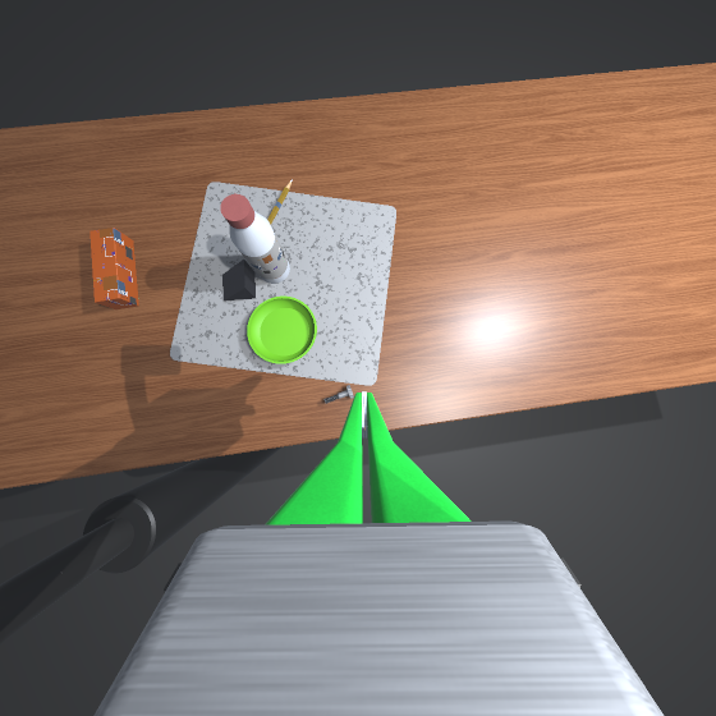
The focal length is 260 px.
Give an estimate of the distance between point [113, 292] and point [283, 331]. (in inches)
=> 9.0
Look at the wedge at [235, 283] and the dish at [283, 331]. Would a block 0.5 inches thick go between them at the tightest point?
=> yes
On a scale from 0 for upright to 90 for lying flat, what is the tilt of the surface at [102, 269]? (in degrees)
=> 90
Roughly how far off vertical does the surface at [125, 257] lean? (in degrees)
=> 0
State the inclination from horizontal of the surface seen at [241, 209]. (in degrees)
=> 1
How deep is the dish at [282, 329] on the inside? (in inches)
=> 0.5
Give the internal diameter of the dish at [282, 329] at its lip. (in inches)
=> 3.6
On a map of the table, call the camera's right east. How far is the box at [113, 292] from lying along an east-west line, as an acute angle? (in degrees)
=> 79
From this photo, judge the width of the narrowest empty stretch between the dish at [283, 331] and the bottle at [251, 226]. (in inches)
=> 1.1
